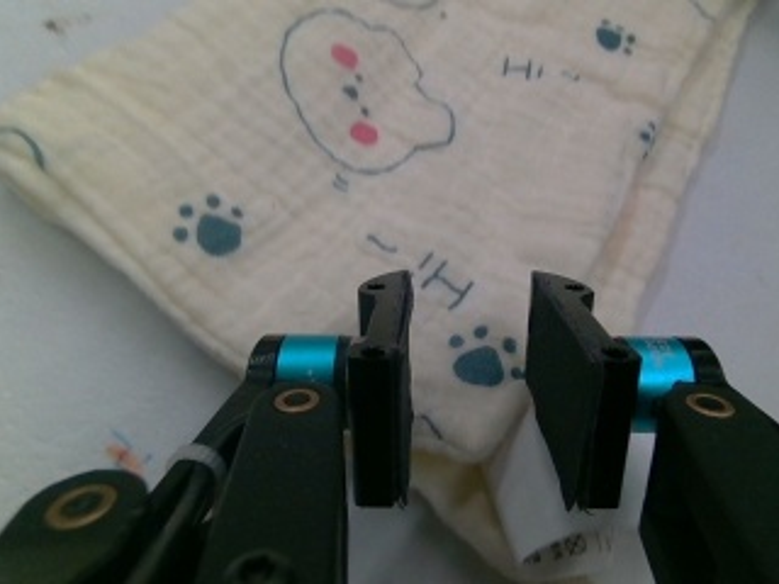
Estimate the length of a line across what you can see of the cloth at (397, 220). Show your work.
Physical size ≈ 15.1 cm
Opposite edges: (0, 106), (641, 291)
Size in the image = √((641 − 0)² + (291 − 106)²) = 667 px
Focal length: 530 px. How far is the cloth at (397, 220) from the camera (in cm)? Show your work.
Depth = focal length × physical size ÷ size in the image = 530 × 15.1 ÷ 667 = 12.0 cm
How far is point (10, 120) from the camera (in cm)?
9.9
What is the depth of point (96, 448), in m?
0.10
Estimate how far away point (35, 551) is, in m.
0.05
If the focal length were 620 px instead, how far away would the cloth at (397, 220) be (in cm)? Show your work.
Depth = focal length × physical size ÷ size in the image = 620 × 15.1 ÷ 667 = 14.0 cm
